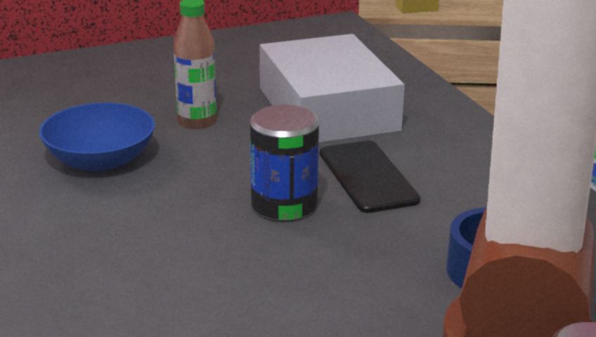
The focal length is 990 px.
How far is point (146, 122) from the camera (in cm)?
121.5
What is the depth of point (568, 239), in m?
0.788
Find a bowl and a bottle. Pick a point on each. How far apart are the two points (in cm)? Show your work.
Bowl: pixel (97, 135), depth ≈ 123.7 cm
Bottle: pixel (195, 68), depth ≈ 123.5 cm
Gap across the image ≈ 14.8 cm
Depth gap = 123.7 − 123.5 = 0.2 cm
Distance = √(gap across the image² + depth gap²) = √(14.8² + 0.2²) = 14.8 cm
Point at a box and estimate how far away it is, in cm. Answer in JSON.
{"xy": [334, 85], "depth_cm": 123.9}
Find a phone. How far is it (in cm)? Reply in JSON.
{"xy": [369, 176], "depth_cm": 115.5}
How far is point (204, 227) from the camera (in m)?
1.071
